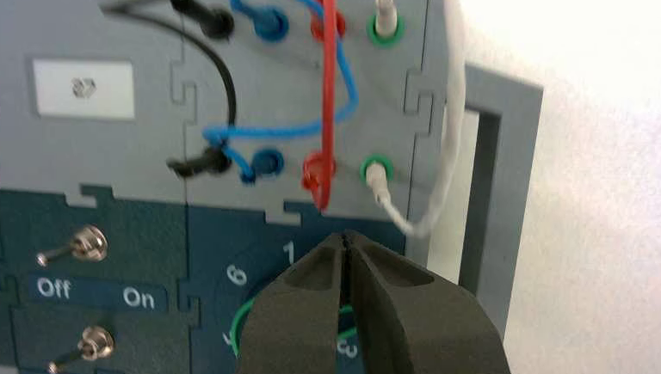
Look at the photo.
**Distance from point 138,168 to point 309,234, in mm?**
84 millimetres.

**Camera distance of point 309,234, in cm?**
16.4 centimetres.

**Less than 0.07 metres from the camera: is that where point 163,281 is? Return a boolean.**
False

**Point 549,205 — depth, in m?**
0.235 metres.

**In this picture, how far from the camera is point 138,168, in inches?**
6.5 inches.

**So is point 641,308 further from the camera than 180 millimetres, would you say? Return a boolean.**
True

